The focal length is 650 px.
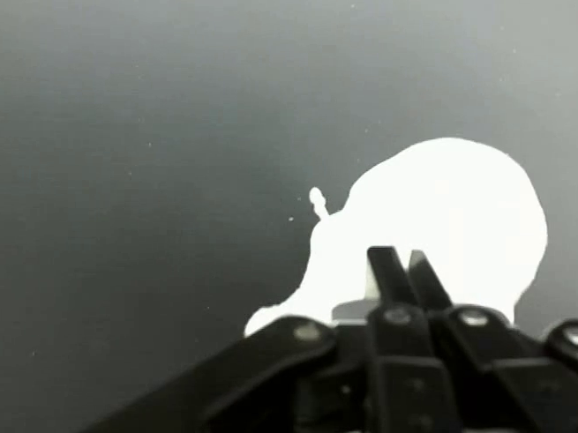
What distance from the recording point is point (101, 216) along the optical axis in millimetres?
387

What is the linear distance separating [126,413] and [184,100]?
29.6 cm

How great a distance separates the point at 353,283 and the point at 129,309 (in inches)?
10.19

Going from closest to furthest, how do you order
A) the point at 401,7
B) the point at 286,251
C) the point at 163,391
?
the point at 163,391, the point at 401,7, the point at 286,251

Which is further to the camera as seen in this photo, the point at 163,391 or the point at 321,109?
the point at 321,109

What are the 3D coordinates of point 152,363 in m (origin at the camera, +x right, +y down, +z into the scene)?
(-0.085, 0.092, 0.402)

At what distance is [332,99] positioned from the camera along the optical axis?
0.37 m

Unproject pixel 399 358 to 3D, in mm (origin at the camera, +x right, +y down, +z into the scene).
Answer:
(18, 23, 106)

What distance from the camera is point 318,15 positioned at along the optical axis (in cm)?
36.5

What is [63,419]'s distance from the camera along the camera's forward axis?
410 millimetres

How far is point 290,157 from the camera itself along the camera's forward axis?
38.0cm

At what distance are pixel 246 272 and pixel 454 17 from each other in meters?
0.19

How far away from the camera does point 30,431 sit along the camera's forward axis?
1.350 feet

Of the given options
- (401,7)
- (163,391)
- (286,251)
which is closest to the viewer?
(163,391)

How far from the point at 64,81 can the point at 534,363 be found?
1.094 ft

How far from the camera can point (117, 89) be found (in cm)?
37.4

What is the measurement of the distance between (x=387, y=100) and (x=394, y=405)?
298 millimetres

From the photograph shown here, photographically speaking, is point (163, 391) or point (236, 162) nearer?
point (163, 391)

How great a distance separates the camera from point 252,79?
0.37m

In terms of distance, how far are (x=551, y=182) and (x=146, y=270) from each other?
247 mm

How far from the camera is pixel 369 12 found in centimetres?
36.5

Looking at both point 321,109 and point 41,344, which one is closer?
point 321,109

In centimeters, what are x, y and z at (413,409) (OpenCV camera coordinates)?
(1.8, 2.8, 9.3)
